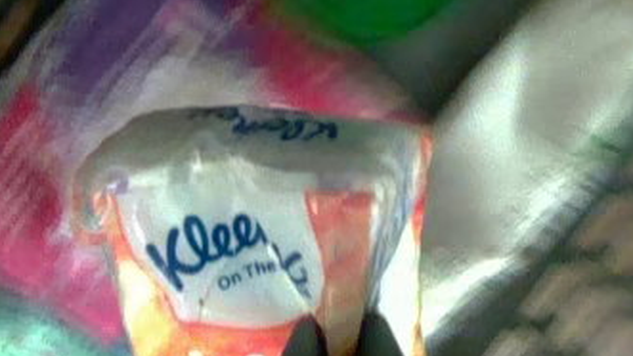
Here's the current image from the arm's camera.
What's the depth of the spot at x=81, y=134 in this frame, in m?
0.193 m, roughly.

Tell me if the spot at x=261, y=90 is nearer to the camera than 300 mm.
Yes.

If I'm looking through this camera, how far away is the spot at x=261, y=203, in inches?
Roughly 3.7 in from the viewpoint.

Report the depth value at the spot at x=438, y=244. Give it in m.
The camera is 0.229 m from the spot at x=438, y=244.

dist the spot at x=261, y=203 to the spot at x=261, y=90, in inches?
Somewhere around 3.9 in.

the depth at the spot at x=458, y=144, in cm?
About 23.2 cm.

